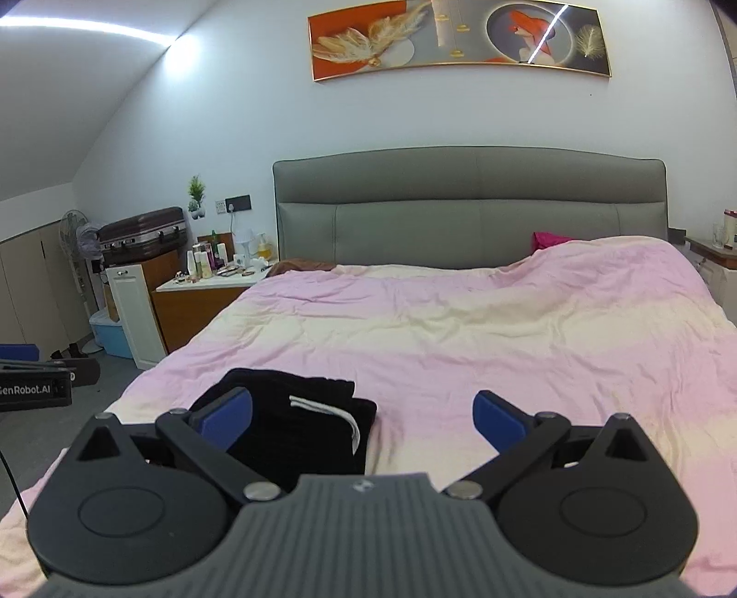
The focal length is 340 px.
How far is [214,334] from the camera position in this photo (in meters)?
0.880

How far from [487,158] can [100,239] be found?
2132 millimetres

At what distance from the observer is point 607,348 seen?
64.3 centimetres

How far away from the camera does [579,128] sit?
120.1cm

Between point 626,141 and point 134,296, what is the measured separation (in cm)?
265.0

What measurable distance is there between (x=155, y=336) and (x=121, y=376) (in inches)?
18.16

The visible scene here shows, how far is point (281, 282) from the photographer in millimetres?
1181

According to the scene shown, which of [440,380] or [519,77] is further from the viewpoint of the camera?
[519,77]

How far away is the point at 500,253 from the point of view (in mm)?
1266

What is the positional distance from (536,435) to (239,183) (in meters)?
1.902

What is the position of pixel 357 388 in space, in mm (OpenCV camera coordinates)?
(-27, 157, 663)

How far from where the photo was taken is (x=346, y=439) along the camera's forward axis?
1.541 ft

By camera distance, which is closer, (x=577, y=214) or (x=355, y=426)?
(x=355, y=426)

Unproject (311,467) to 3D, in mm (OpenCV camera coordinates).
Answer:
(-80, 215, 429)

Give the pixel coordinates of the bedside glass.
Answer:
(716,235)

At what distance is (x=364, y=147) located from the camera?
1.477 meters

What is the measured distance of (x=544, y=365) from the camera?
649mm

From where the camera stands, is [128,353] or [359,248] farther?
[128,353]
